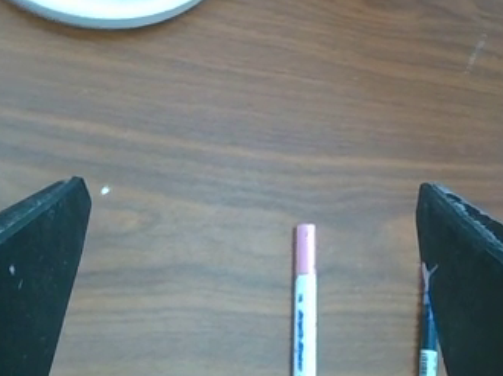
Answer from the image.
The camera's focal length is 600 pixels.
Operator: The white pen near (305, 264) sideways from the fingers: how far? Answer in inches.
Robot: 0.9 inches right
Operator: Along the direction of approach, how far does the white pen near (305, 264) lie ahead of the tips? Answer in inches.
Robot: 3.3 inches
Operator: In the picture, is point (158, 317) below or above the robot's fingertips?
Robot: below
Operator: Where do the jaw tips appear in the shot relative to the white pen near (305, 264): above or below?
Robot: above
